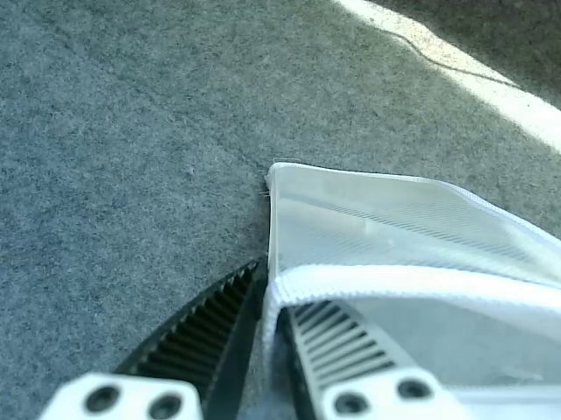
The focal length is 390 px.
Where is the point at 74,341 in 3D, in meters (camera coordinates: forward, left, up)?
(0.251, 0.129, -0.084)

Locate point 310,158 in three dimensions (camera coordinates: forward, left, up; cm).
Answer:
(30.3, -2.4, 3.8)

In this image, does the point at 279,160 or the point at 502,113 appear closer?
the point at 279,160

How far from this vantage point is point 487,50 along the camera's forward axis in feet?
1.152

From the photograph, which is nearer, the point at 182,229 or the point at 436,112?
the point at 182,229

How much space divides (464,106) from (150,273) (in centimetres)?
28.1

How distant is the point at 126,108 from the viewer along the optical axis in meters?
0.296

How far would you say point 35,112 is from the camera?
287 millimetres

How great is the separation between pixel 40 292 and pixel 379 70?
0.302 m

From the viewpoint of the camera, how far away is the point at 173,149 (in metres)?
0.292

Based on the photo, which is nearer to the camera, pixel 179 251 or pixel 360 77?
pixel 179 251

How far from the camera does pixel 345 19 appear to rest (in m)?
0.342

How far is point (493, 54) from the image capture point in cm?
35.0

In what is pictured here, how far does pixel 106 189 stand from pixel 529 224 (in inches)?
12.36

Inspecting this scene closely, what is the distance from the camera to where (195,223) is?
0.916 feet

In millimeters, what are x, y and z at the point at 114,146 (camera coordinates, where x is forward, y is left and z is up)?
(287, 119, 45)

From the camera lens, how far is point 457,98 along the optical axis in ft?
1.095

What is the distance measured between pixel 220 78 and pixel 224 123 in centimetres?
3.9

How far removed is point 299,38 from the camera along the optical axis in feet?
1.086

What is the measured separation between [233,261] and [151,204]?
0.071 m

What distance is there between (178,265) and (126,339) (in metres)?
0.056
